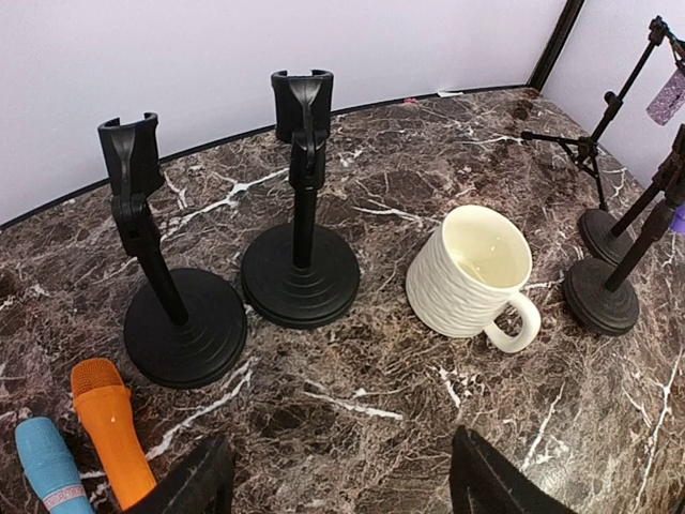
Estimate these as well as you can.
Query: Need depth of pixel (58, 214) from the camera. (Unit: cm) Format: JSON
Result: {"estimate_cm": 35.0}
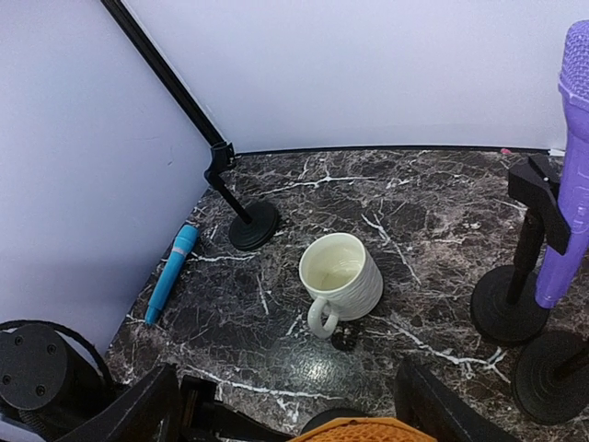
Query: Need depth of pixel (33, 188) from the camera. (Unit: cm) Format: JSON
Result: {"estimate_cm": 51.0}
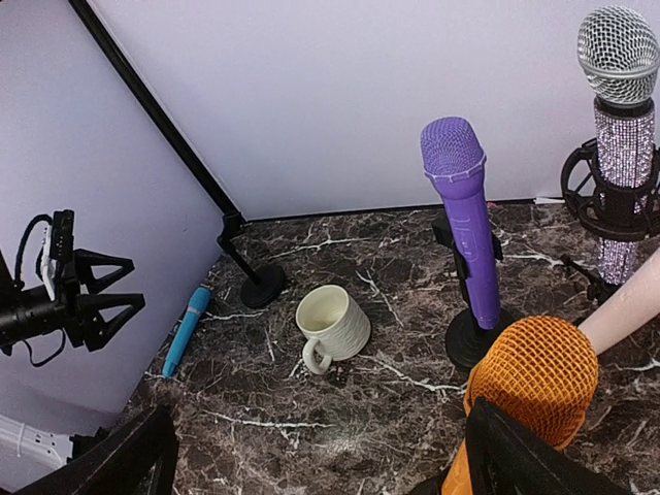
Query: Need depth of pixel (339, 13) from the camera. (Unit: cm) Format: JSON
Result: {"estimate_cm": 49.9}
